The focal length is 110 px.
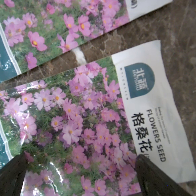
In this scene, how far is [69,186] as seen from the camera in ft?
0.32

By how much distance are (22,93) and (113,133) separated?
0.279ft

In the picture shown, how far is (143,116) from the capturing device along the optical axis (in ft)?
0.34

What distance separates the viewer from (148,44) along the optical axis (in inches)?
4.20

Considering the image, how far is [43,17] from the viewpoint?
0.09 metres

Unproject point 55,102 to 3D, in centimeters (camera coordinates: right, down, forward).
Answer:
(-3.7, 0.4, 9.3)

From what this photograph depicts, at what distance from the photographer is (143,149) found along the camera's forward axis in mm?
103

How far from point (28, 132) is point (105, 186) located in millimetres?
79

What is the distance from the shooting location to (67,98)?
95 mm

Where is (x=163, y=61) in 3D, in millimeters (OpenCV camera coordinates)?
(55, -30, 110)

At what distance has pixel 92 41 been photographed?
102 millimetres

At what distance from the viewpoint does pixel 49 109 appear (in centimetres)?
9.3

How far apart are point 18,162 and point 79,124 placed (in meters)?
0.05

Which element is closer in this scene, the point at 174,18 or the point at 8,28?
the point at 8,28

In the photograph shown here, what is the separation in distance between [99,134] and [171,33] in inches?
4.07

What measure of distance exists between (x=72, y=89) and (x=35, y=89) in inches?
1.29

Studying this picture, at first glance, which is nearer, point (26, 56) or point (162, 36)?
point (26, 56)

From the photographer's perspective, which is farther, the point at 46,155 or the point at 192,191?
the point at 192,191

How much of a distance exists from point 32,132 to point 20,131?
1.1 cm

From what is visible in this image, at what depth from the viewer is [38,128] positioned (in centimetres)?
9.2

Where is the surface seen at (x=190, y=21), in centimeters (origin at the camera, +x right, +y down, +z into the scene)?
(7.8, -6.2, 11.3)
